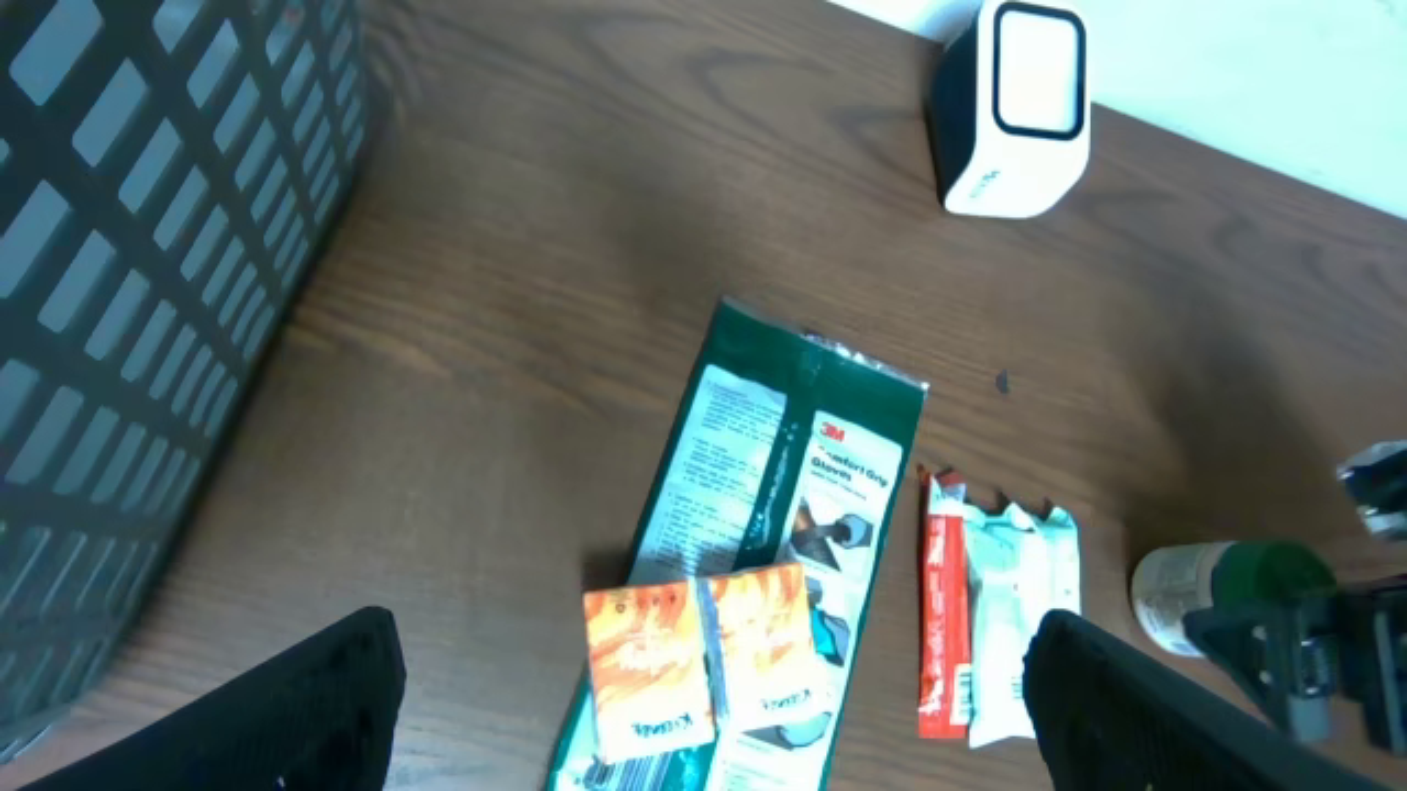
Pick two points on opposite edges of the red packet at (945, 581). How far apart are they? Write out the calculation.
Real span ≈ 14.6 cm
Edges: (945, 475), (945, 737)
Span in pixels = 737 - 475 = 262 px
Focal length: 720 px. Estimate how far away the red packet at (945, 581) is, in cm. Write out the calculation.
Depth = focal length × real span / span in pixels = 720 × 14.6 / 262 = 40.1 cm
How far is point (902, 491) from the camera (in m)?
0.430
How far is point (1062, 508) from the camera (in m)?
0.457
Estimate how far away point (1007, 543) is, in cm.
41.2
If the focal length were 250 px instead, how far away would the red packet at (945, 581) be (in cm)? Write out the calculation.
Depth = focal length × real span / span in pixels = 250 × 14.6 / 262 = 13.9 cm
